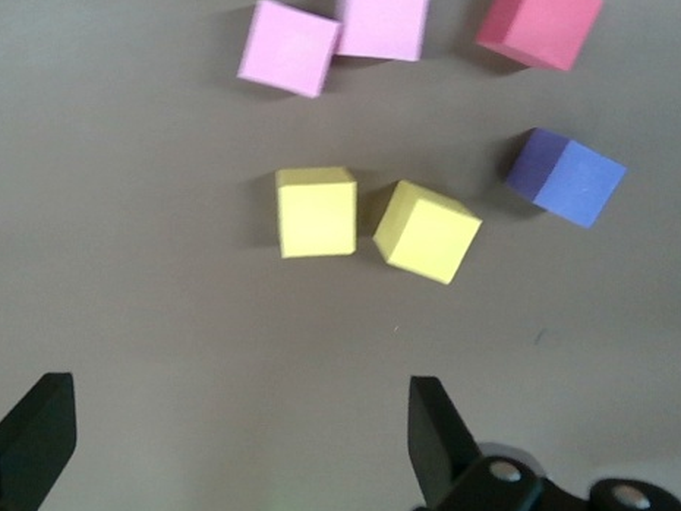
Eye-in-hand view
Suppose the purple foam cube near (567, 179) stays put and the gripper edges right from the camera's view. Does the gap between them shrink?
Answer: yes
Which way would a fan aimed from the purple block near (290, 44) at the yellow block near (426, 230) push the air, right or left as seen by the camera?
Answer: right
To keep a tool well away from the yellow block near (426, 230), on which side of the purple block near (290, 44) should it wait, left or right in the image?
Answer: left
